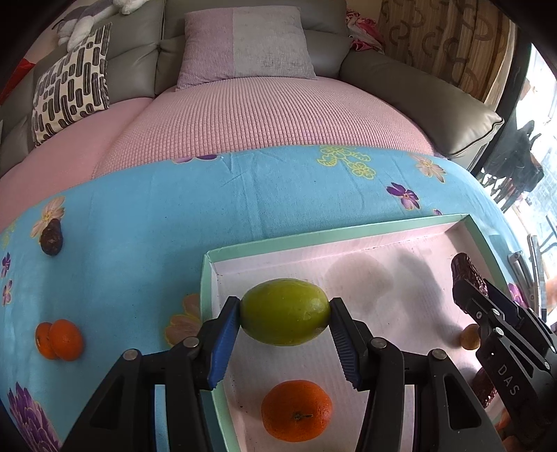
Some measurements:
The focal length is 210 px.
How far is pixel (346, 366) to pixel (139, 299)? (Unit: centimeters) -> roughly 15.5 cm
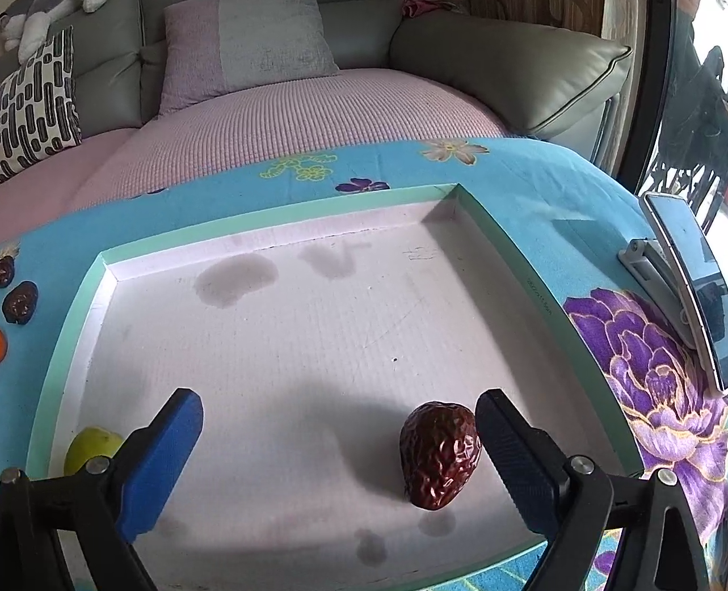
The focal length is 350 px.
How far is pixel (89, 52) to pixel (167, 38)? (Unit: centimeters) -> roughly 34.1 cm
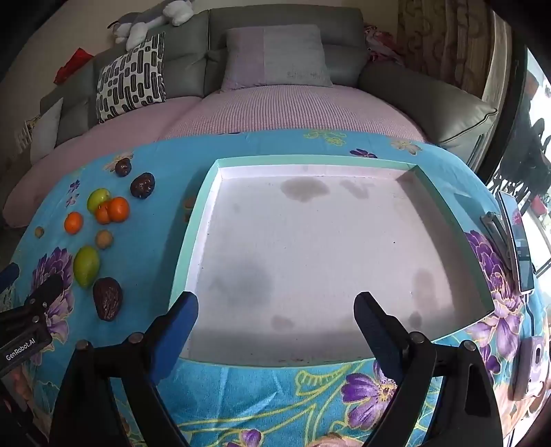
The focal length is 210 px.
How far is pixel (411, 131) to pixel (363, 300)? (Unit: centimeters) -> roughly 55.5 cm
